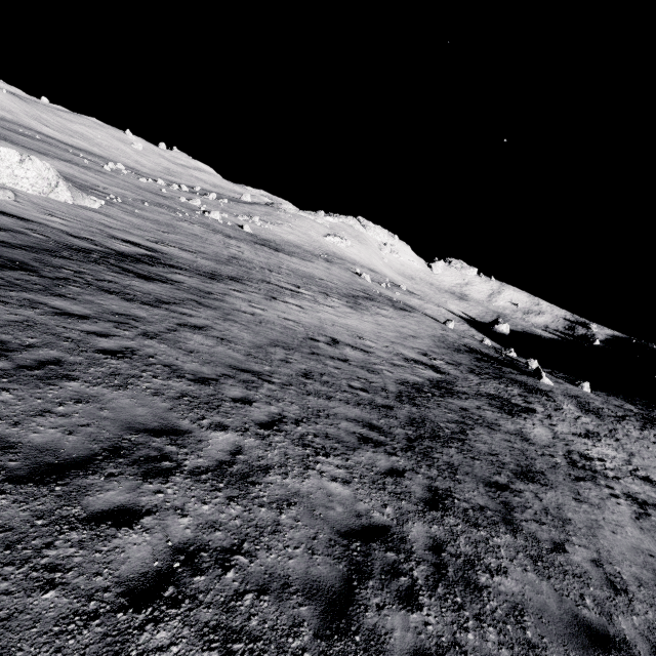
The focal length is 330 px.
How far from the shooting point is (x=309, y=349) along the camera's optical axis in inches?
581

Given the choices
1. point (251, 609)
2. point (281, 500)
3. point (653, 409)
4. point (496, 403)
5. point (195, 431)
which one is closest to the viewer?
point (251, 609)

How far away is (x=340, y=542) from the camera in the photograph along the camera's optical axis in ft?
17.2

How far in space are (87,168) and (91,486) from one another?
57.7 metres

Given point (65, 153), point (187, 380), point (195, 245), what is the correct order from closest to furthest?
point (187, 380), point (195, 245), point (65, 153)

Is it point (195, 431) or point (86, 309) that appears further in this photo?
point (86, 309)

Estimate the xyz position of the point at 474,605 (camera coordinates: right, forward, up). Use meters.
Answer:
(2.27, 5.11, -4.32)

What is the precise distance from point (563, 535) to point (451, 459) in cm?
302

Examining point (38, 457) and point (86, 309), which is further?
point (86, 309)

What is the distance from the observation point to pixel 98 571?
3.46 m

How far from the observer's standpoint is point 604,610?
6227 mm

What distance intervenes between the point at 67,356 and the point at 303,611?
6.66 metres

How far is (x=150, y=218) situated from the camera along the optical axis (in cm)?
3184

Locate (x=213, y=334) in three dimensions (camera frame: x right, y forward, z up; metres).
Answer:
(-4.08, 11.70, -0.24)

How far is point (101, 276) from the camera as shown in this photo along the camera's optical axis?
12.5 metres

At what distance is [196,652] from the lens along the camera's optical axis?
10.3 ft

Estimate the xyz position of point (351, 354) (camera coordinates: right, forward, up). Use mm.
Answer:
(1170, 16641, -1326)

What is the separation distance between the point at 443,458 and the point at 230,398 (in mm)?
6457

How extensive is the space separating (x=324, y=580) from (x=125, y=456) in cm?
346

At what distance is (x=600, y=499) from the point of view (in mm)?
11898

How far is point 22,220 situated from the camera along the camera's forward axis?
15.1 meters

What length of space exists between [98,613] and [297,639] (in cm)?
205

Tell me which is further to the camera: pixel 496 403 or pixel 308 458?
pixel 496 403
